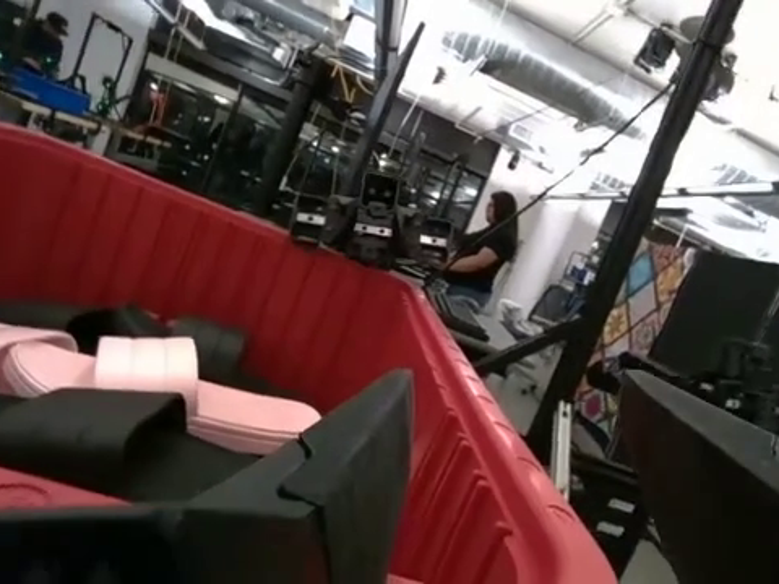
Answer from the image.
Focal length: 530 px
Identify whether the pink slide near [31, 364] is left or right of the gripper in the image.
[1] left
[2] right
[1]

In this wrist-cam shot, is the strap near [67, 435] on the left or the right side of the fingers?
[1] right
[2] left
[2]

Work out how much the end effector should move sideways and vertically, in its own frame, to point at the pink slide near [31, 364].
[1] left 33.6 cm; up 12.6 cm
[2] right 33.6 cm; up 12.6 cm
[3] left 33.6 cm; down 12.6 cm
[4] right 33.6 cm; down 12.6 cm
[3]

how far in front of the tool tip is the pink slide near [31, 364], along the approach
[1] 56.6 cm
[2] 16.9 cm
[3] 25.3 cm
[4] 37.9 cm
[3]

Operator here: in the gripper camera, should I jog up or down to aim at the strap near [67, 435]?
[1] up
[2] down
[2]

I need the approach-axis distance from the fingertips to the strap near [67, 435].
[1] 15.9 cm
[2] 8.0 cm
[1]

